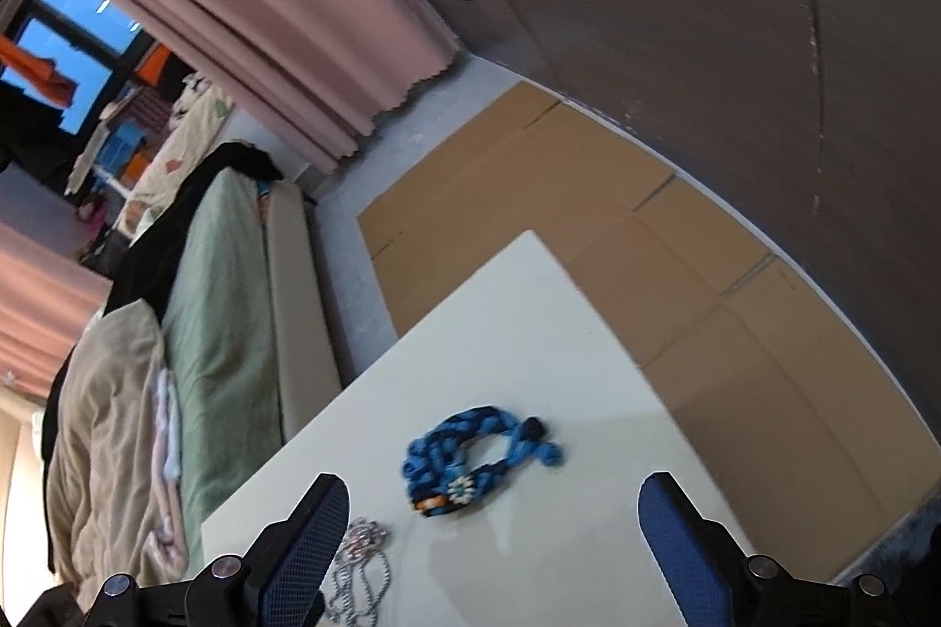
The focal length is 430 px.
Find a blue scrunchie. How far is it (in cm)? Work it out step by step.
Location: (436, 471)
Edge pixels: (457, 414), (492, 490)
Apparent size = √((492 − 457)² + (490 − 414)²) = 84 px
Real size ≈ 4.2 cm
Depth = focal length × real size ÷ apparent size = 430 × 4.2 ÷ 84 = 21.5 cm
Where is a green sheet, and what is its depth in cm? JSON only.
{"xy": [216, 328], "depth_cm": 62.0}
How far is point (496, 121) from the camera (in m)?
1.082
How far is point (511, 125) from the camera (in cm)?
104.1
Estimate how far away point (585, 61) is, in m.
0.696
